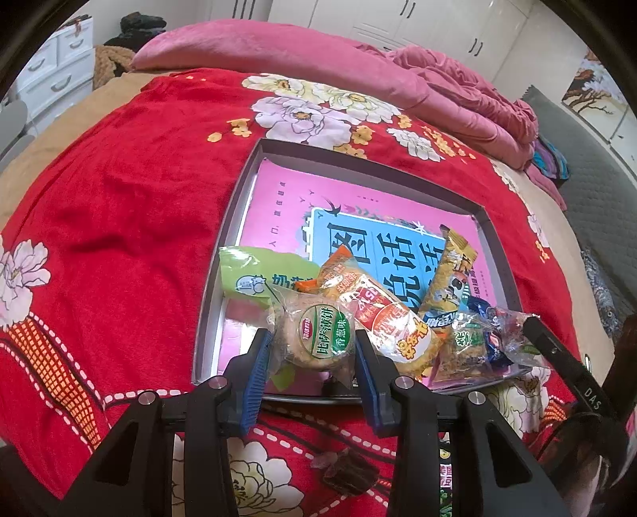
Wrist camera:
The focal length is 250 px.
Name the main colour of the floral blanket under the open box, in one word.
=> Red
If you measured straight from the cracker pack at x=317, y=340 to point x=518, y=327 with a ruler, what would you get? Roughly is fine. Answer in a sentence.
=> The real-world distance between the cracker pack at x=317, y=340 and point x=518, y=327 is approximately 7 inches.
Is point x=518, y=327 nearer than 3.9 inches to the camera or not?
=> No.
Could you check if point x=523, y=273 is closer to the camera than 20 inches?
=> Yes.
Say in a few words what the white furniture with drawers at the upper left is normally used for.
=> Storing clothes and belongings
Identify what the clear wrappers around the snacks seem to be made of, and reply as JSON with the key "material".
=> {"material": "plastic"}
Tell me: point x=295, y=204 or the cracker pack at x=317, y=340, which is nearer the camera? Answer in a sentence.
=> Between point x=295, y=204 and the cracker pack at x=317, y=340, the one that comes first in depth is the cracker pack at x=317, y=340.
